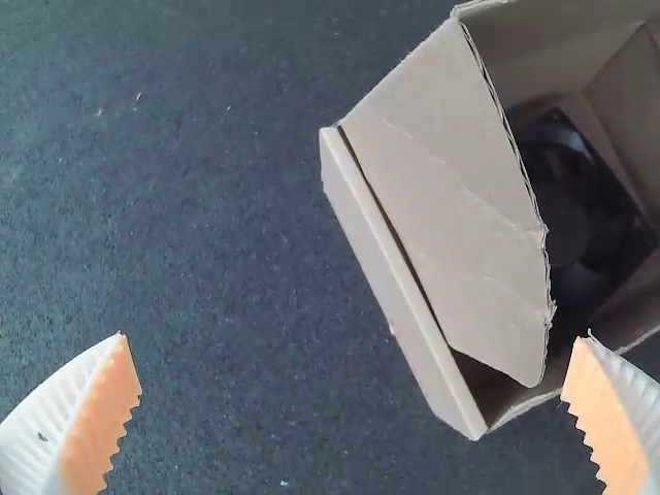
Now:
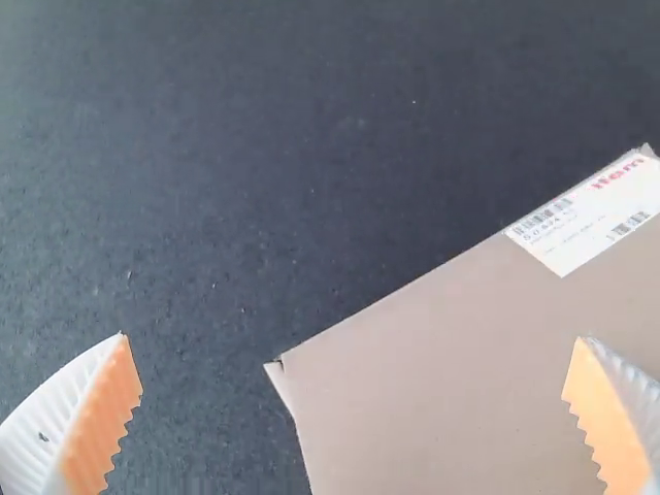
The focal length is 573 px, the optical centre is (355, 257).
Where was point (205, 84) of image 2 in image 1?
out of view
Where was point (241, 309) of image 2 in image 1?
[255, 130]
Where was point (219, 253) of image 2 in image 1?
[237, 78]
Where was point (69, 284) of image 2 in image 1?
[70, 105]
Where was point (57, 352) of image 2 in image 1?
[44, 173]
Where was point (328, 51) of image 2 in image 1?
out of view
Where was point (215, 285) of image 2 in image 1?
[229, 106]
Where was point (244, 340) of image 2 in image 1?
[255, 159]
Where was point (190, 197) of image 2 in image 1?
[212, 30]
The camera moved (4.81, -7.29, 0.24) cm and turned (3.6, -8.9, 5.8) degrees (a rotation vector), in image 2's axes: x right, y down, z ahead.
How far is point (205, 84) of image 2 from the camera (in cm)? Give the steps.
In image 1: out of view, so can't triangulate
Estimated depth: about 33.8 cm
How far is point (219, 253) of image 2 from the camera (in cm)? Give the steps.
In image 1: (237, 78)
Lens distortion: too large to triangulate
Estimated depth: about 30.7 cm
